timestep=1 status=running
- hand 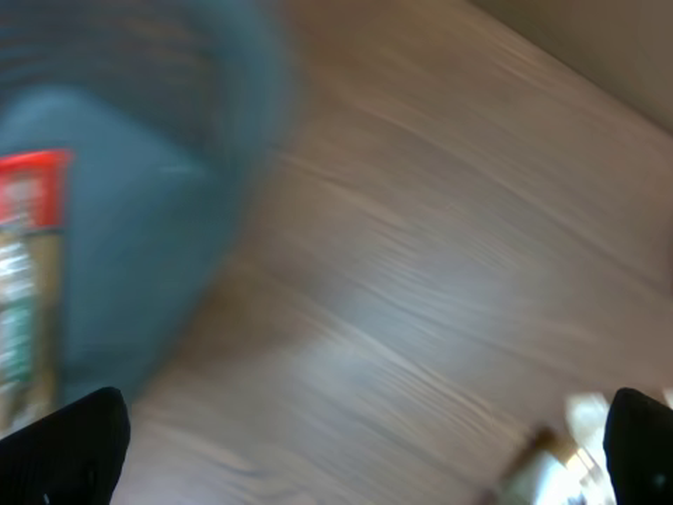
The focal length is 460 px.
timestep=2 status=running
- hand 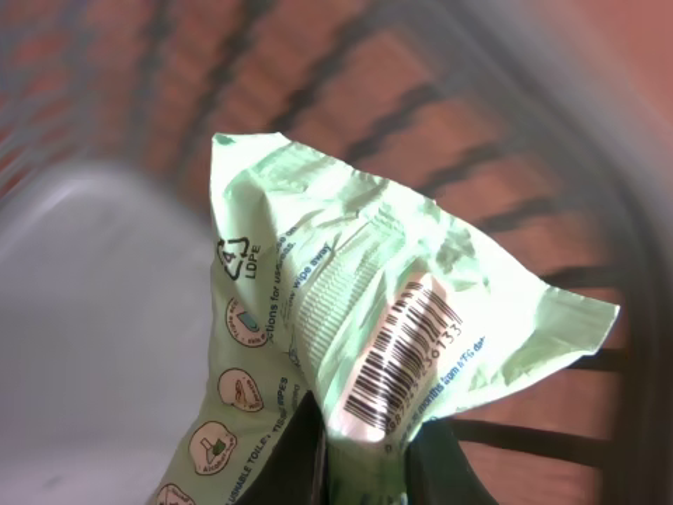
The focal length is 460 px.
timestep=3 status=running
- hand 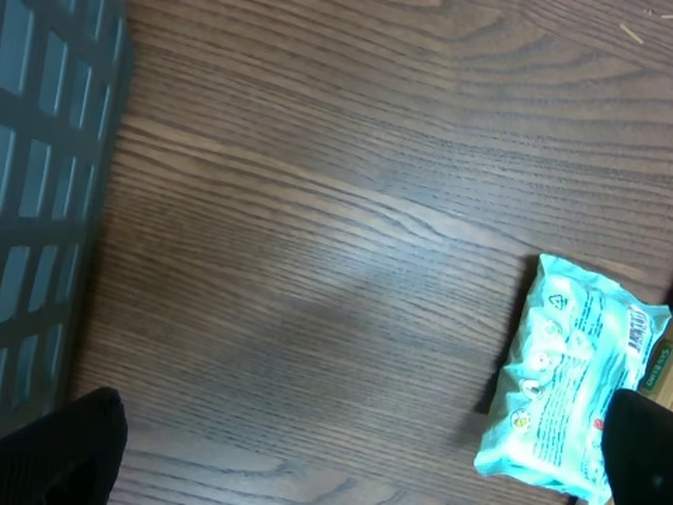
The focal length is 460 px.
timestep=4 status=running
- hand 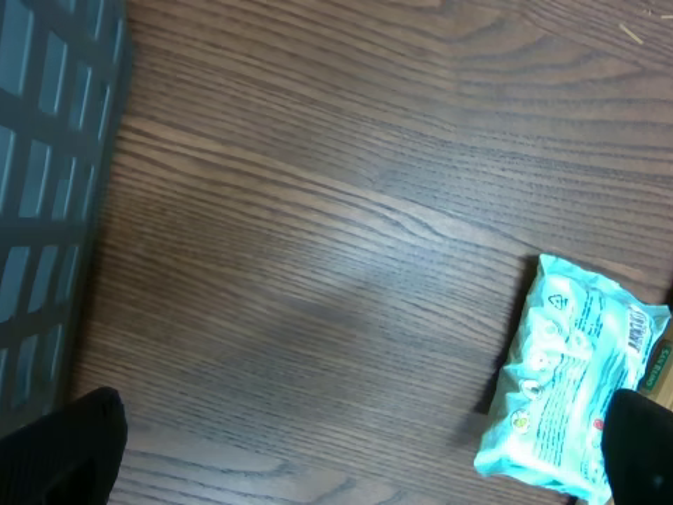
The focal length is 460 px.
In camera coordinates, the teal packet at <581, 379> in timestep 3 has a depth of 24.1cm.
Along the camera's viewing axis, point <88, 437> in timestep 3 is 8.3cm out.
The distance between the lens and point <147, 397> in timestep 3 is 26.1cm.
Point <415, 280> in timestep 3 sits 26.5cm from the camera.
